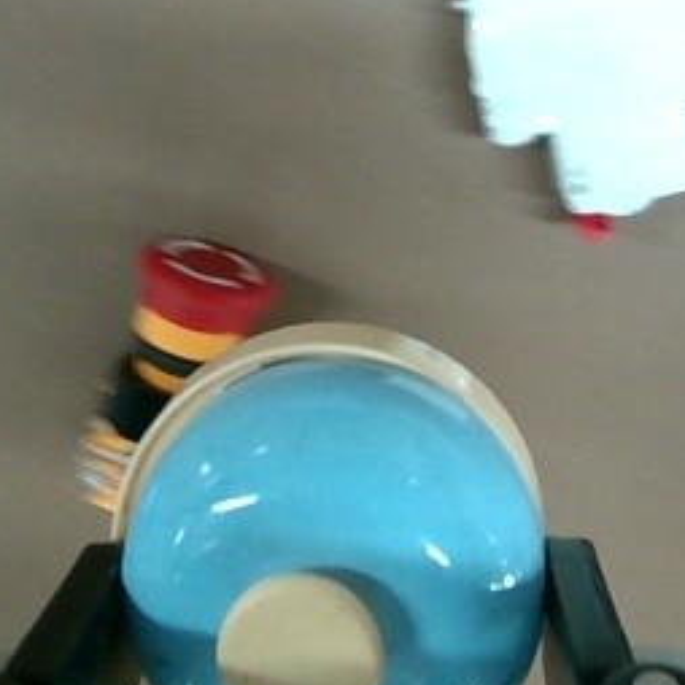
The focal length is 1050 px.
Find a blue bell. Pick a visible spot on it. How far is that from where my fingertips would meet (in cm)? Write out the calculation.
Where the fingertips would meet: pixel (336, 586), depth ≈ 16.4 cm
Blue bell: pixel (330, 591), depth ≈ 12.3 cm
Ahead = object depth − fingertip depth = 12.3 − 16.4 = -4.1 cm
Right of the fingertips ≈ 0.2 cm
Down from the fingertips ≈ -1.4 cm
Total distance = √(ahead² + right² + down²) = √((-4.1)² + 0.2² + (-1.4)²) = 4.3 cm
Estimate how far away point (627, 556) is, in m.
0.322
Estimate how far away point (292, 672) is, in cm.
12.3
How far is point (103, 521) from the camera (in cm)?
32.8
